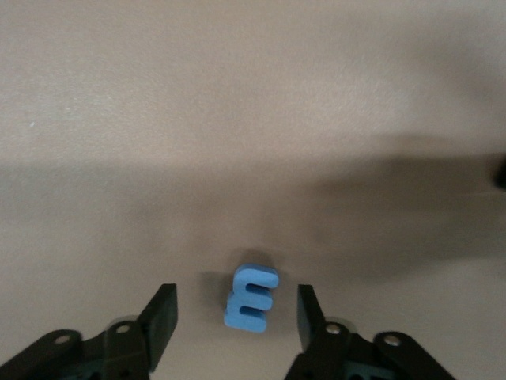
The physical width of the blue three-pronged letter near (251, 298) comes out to 0.024 meters.
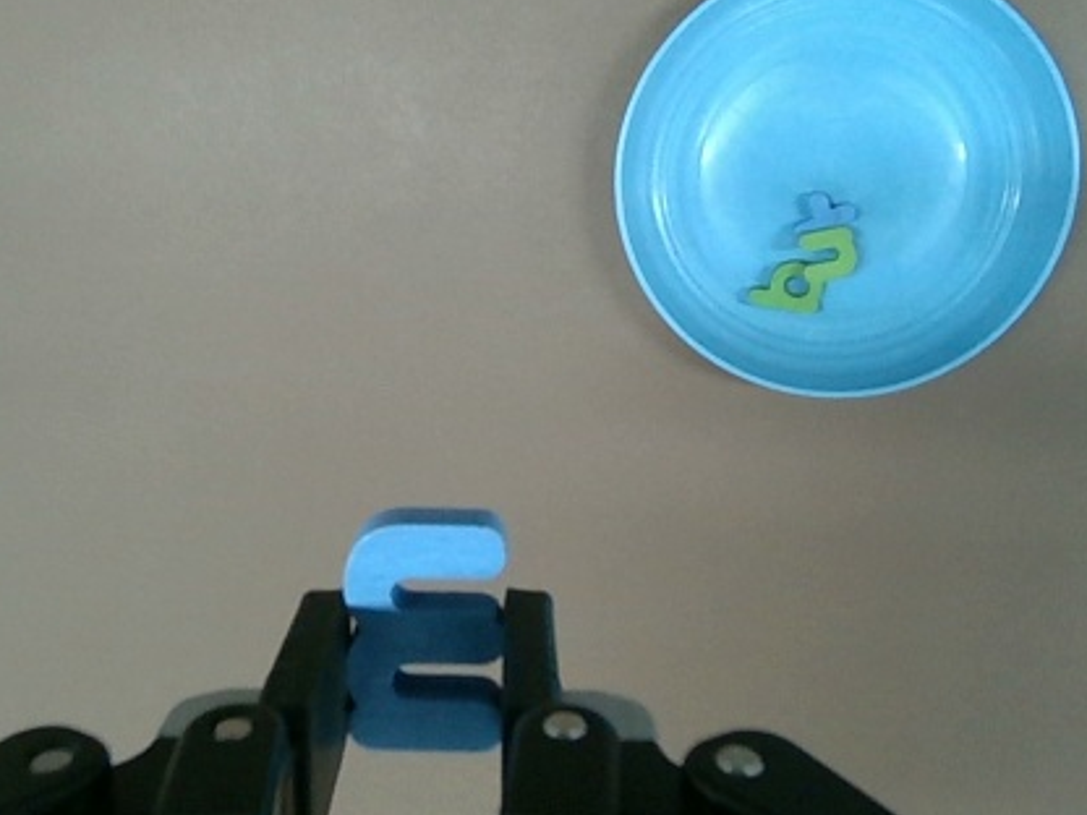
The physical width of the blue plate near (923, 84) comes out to 0.201 meters.
